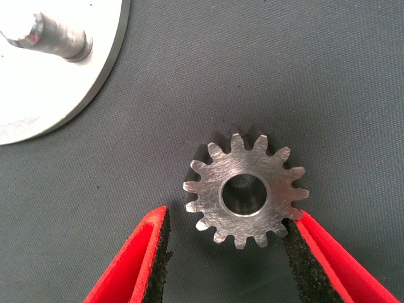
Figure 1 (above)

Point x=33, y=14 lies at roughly 7 centimeters from the camera.
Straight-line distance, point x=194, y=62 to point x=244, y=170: 5 centimeters.
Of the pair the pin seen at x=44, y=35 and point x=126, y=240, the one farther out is point x=126, y=240.
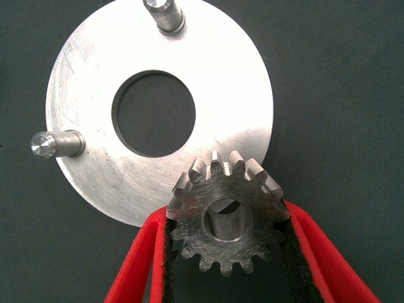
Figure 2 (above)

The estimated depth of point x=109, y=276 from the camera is 16 centimeters.
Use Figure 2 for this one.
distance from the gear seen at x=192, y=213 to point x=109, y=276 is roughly 12 centimeters
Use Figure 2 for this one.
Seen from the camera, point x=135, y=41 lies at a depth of 14 centimeters.
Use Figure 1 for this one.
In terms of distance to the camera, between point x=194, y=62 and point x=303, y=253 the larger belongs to point x=194, y=62.
